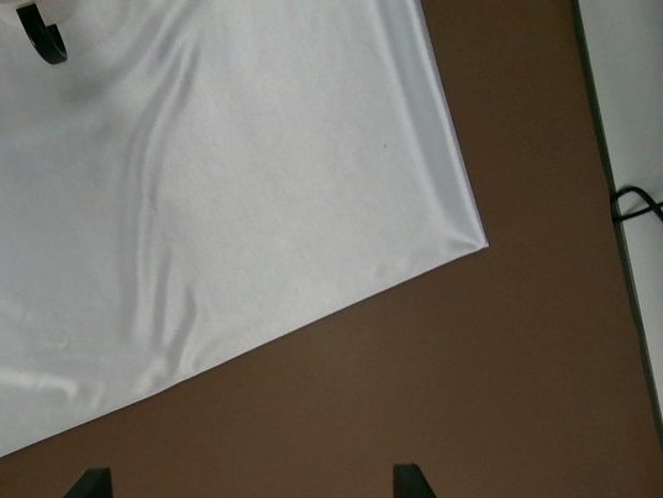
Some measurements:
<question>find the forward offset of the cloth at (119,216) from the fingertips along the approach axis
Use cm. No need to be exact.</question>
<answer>34</answer>
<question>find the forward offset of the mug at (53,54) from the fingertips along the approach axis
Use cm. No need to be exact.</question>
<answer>27</answer>
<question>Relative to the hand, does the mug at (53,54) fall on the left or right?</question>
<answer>left</answer>
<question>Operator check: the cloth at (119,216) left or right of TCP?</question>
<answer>left</answer>
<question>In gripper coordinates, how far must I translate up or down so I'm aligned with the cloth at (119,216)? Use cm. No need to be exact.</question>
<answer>10 up</answer>
